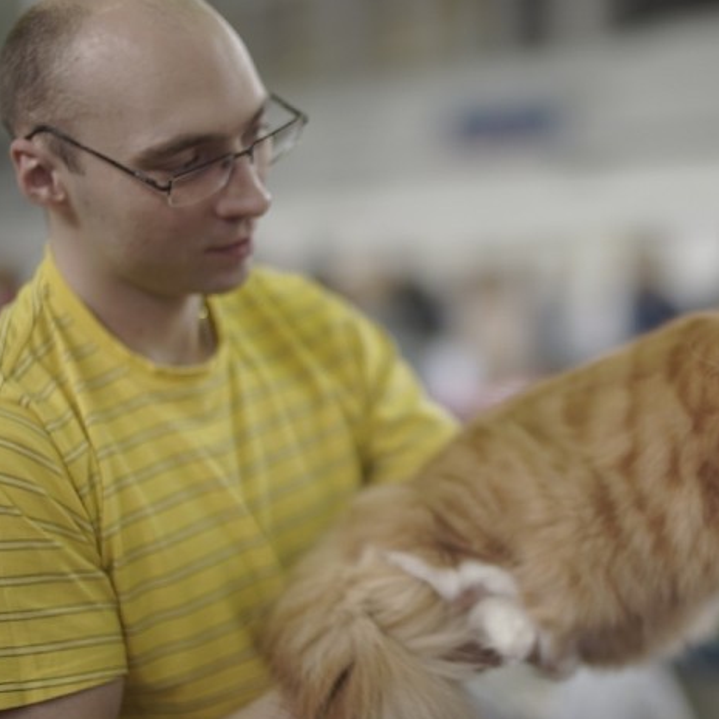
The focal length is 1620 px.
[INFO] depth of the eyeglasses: 109cm.
